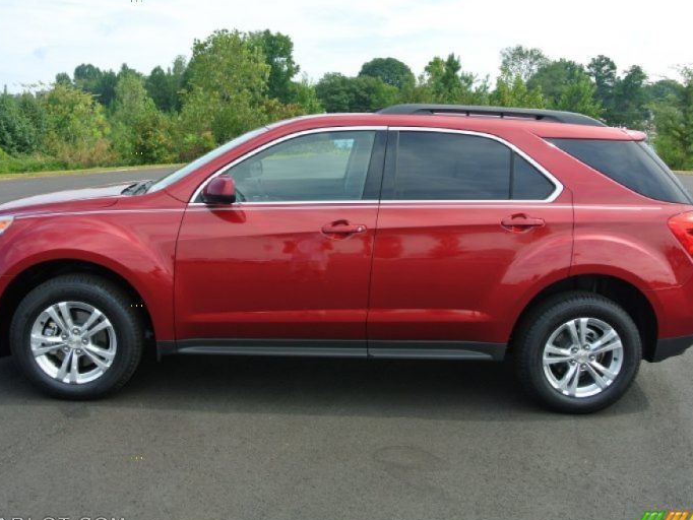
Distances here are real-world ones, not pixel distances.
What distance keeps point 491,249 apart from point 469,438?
3.69ft

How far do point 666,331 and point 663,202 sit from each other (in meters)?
0.80

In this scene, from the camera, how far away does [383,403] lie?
16.0 ft

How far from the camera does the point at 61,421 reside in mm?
4438

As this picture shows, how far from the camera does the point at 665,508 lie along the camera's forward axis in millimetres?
3605

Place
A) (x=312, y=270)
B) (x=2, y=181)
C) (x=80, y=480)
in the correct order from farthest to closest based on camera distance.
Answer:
(x=2, y=181) → (x=312, y=270) → (x=80, y=480)

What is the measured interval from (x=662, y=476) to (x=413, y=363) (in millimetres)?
2198

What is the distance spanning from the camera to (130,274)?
4597 mm

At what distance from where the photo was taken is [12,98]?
36987 millimetres

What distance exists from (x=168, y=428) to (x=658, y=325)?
306 cm

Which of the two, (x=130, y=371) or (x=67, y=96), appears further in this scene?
(x=67, y=96)

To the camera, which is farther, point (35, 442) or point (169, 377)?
point (169, 377)

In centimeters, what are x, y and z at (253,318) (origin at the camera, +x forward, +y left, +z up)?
(465, 57, -36)

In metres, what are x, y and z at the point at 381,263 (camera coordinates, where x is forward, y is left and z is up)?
(4.57, -0.21, -0.02)

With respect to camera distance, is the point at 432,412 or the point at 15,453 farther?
the point at 432,412

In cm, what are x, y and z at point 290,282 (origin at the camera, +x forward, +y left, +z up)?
(459, 34, -14)

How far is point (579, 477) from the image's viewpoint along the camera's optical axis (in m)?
3.90

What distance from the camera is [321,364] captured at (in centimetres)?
568

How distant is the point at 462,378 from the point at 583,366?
0.98m

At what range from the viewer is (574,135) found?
485 centimetres

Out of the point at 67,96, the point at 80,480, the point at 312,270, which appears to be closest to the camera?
the point at 80,480

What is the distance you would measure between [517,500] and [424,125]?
236 cm

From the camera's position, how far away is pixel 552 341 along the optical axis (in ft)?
15.5
